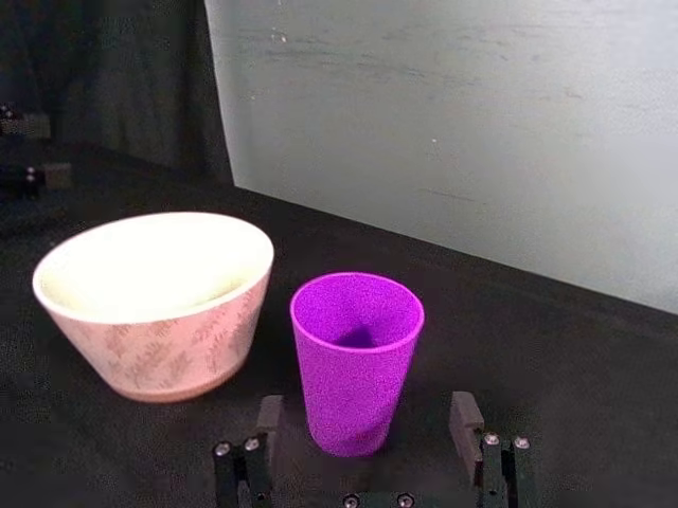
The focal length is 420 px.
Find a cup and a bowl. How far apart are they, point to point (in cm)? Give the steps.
Cup: pixel (356, 322), depth ≈ 23.5 cm
Bowl: pixel (156, 295), depth ≈ 30.6 cm
Gap across the image ≈ 14.4 cm
Depth gap = 30.6 − 23.5 = 7.1 cm
Distance = √(gap across the image² + depth gap²) = √(14.4² + 7.1²) = 16.1 cm
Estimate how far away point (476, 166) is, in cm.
68.5
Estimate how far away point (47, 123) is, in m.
0.36
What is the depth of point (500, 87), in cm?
61.9
